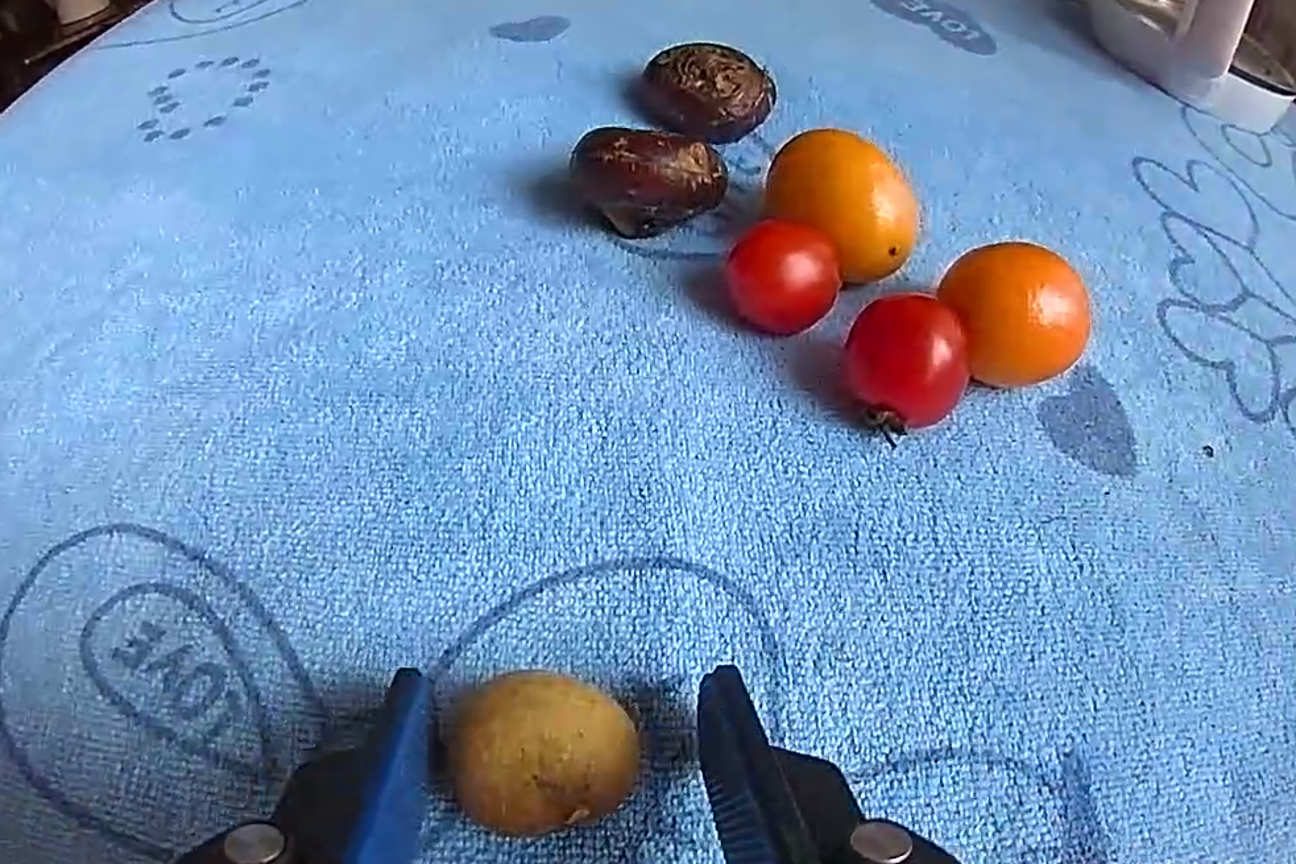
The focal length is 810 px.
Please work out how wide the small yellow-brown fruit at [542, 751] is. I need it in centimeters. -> 2.7 cm
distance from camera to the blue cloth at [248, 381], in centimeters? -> 17.2 cm
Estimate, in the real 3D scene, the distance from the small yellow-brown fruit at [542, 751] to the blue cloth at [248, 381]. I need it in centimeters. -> 11.2 cm
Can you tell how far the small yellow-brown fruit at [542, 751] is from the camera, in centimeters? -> 10.4 cm
